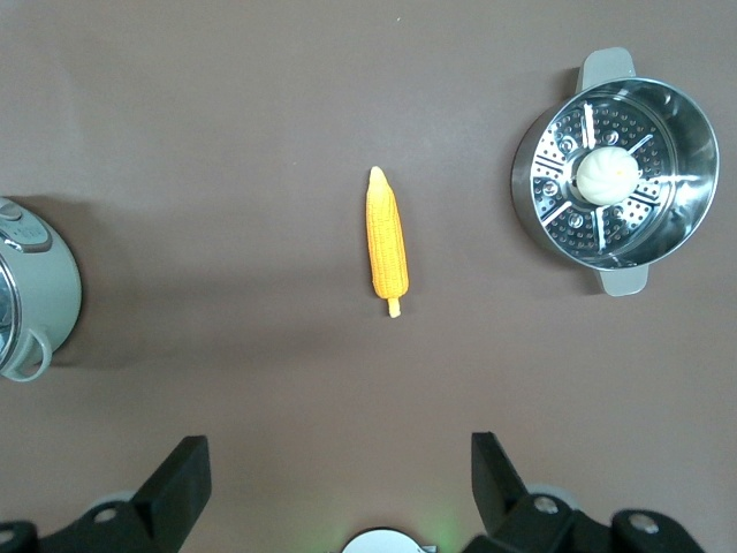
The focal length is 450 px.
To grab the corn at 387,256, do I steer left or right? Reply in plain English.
The side of the gripper that the corn at 387,256 is on is the right.
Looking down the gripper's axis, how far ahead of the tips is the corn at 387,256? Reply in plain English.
The axial distance from the jaws to the corn at 387,256 is 0.444 m.
